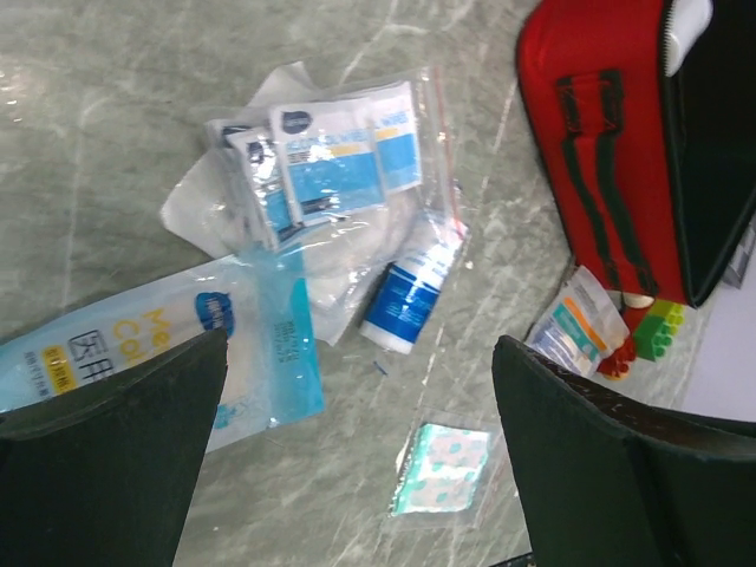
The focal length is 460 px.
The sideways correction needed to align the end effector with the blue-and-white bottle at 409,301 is 2.3 cm to the right.
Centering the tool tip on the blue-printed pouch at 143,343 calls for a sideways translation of 8.3 cm to the left.
